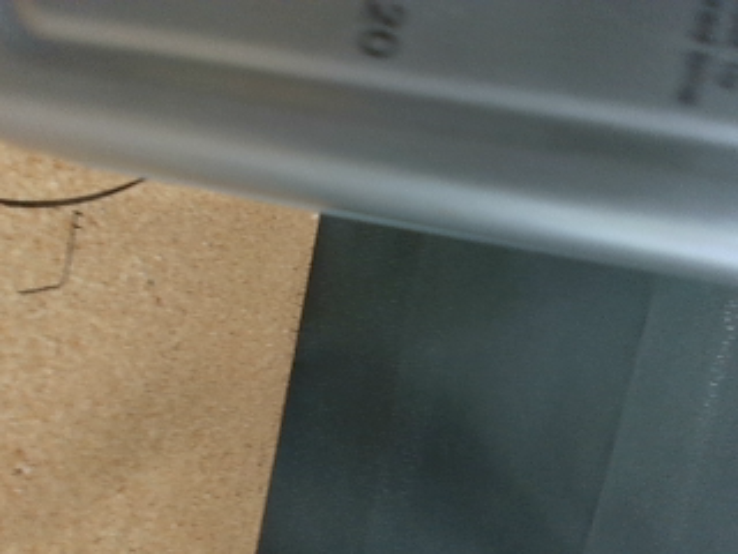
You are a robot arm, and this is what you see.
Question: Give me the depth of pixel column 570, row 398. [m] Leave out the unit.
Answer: 0.399

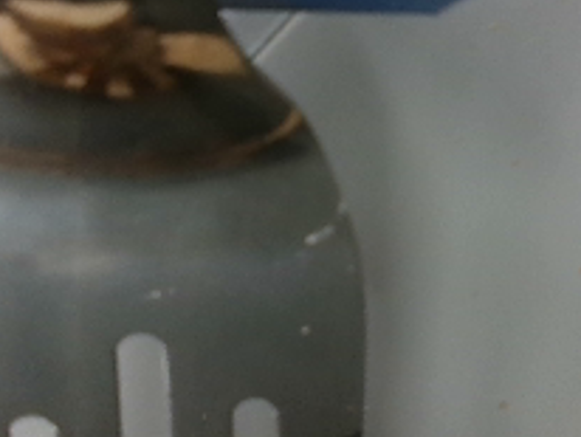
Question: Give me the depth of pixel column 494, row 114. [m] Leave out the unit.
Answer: 0.135

